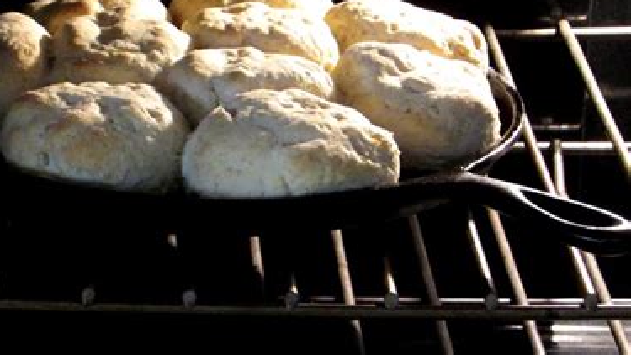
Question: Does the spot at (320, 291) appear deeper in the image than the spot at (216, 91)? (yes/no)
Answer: yes

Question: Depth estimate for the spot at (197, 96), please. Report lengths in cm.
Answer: around 88.9 centimeters

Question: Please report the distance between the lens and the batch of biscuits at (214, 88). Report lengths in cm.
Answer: around 88.8 centimeters

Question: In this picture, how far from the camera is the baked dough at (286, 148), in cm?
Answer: around 83.3 centimeters

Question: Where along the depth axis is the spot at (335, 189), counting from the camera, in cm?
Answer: around 82.8 centimeters

